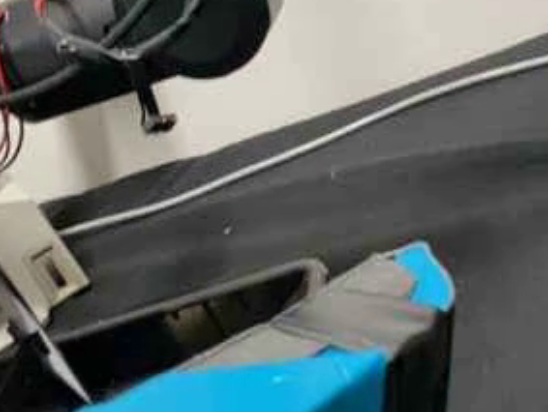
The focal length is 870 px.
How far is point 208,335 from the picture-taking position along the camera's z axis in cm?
55.9

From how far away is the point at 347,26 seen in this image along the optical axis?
810mm

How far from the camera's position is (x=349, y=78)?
0.836 metres

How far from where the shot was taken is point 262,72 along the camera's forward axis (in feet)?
2.746

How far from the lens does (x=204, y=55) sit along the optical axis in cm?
34.2

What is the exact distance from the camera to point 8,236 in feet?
2.256
